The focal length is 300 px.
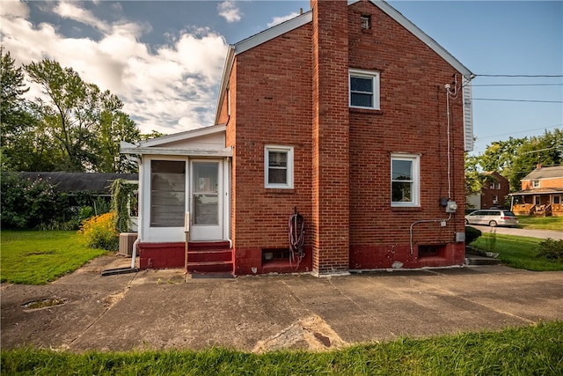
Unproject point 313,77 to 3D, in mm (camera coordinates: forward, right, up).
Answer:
(7766, 834, 2879)

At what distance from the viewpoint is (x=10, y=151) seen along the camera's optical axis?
2850 centimetres

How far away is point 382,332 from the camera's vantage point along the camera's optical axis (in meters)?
4.07

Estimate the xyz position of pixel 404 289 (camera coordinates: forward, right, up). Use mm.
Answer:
(6180, 2536, -2091)

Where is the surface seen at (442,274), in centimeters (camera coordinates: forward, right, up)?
(764, 413, -220)

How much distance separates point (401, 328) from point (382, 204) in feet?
14.1

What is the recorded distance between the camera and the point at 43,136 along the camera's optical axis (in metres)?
38.1

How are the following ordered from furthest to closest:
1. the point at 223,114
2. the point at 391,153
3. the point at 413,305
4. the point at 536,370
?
the point at 223,114
the point at 391,153
the point at 413,305
the point at 536,370

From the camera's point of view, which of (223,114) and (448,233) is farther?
(223,114)

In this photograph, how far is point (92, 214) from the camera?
1845cm

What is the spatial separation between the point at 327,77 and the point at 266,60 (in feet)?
5.32

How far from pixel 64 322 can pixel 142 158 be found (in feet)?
15.1

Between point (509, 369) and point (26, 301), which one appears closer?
point (509, 369)

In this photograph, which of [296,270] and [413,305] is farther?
[296,270]

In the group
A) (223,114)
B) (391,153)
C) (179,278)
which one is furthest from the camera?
(223,114)

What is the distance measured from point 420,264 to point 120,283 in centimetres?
758

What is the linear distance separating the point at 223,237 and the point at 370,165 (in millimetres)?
4451

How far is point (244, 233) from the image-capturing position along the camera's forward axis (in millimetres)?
7207

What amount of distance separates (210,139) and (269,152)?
7.46 ft

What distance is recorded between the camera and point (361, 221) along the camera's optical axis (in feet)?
25.9

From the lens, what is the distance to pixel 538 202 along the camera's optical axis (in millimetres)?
40938

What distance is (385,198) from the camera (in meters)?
8.09

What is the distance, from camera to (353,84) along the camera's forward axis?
27.1 ft
